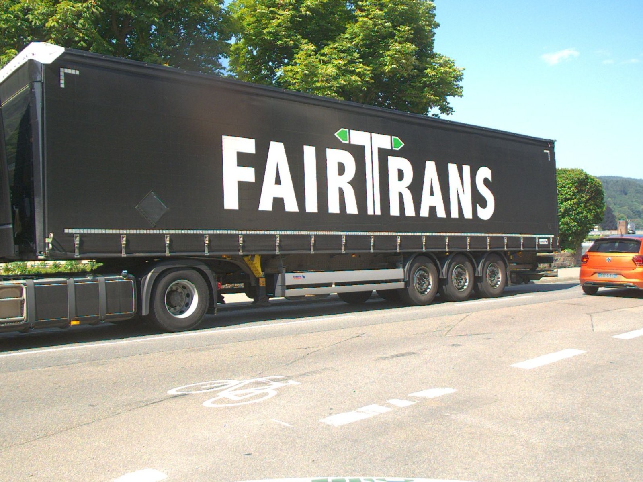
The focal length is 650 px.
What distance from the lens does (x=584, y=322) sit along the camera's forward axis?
1081 cm

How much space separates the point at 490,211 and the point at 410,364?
8.91 meters

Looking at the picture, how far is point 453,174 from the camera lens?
589 inches

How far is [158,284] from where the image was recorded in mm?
10122

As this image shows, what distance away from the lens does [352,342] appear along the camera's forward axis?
30.3 ft

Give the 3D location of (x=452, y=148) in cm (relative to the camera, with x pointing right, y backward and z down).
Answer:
(301, -1485, -204)

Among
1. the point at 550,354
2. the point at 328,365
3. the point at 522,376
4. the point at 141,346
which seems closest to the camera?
the point at 522,376

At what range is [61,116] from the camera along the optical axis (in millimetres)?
9260

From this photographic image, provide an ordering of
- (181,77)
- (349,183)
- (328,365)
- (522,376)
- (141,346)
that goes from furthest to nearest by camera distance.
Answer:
(349,183)
(181,77)
(141,346)
(328,365)
(522,376)

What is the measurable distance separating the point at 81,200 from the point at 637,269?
38.6ft

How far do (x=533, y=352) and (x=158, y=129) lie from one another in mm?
6308

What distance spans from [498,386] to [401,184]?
7541 mm

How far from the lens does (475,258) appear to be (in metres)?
15.5

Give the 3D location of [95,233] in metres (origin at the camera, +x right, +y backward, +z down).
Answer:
(-3.28, -9.46, -0.10)

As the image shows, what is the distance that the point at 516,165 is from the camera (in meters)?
16.3

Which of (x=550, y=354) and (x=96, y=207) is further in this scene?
(x=96, y=207)

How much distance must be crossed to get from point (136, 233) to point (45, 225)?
4.17 ft

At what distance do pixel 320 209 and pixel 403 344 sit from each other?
3974mm

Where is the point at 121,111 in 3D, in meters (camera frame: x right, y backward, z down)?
(-2.97, -9.67, -1.84)

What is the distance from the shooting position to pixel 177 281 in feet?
33.6

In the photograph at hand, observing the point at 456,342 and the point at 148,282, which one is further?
the point at 148,282

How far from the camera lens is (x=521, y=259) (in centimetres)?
1759

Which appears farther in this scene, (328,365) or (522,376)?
(328,365)
